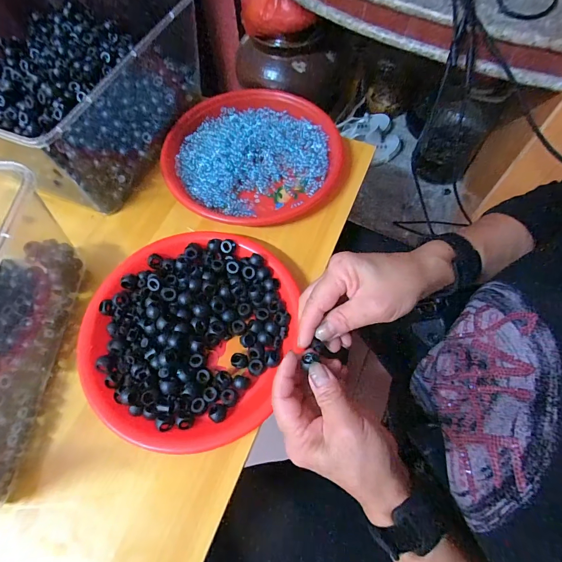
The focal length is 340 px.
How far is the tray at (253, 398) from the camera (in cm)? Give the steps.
Opposite edges: (75, 346), (298, 345)
Physical size ~ 23.4 cm
Size in the image = sqrt((298 - 75)**2 + (346 - 345)**2) = 223 px
Distance from the camera = focal length * physical size / size in the image = 340 * 23.4 / 223 = 35.7 cm
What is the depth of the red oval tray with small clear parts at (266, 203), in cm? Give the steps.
Opposite edges: (160, 157), (348, 157)
Physical size ~ 25.9 cm
Size in the image = 348 - 160 = 188 px
Distance from the camera = focal length * physical size / size in the image = 340 * 25.9 / 188 = 46.8 cm
